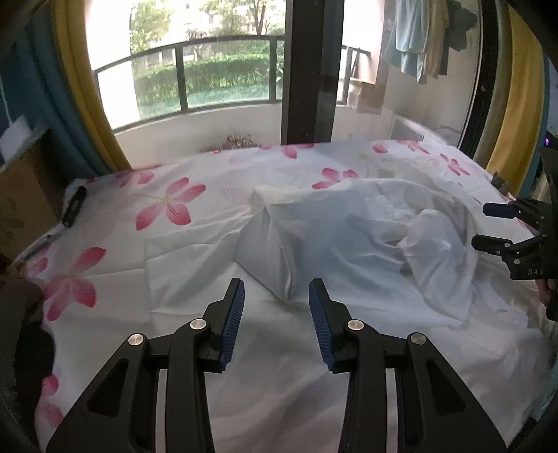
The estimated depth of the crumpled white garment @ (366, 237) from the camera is 0.187 meters.
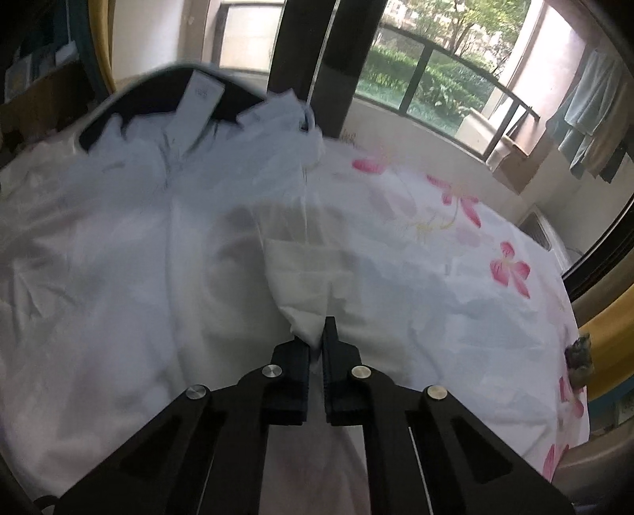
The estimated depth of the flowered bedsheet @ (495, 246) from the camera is 0.247 meters.
